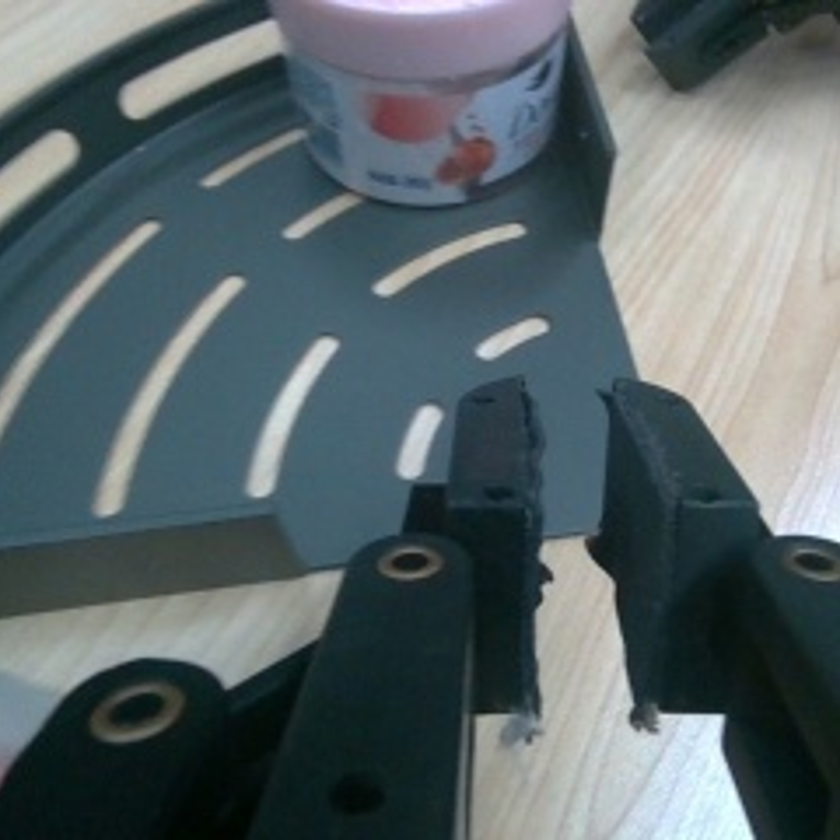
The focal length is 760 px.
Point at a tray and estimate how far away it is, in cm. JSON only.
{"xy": [78, 453], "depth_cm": 21.1}
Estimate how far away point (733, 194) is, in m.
0.27
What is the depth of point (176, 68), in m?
0.29
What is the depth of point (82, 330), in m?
0.23
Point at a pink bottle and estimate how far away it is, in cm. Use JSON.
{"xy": [428, 78], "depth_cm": 21.6}
